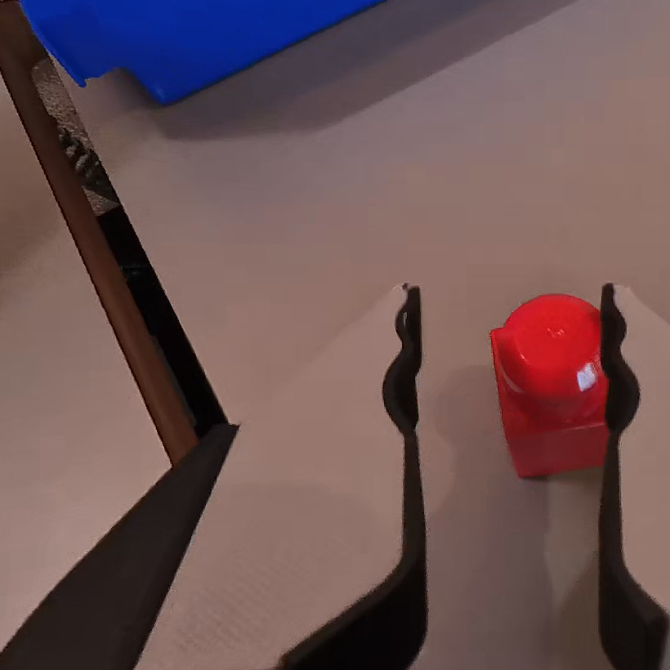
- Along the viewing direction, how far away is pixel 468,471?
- About 19.2 cm.
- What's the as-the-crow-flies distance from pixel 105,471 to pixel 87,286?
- About 7.3 cm.
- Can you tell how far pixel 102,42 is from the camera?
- About 26.1 cm.
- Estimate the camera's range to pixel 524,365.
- About 14.0 cm.
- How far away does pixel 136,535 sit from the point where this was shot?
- About 8.5 cm.
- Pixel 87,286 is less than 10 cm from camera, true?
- Nope.
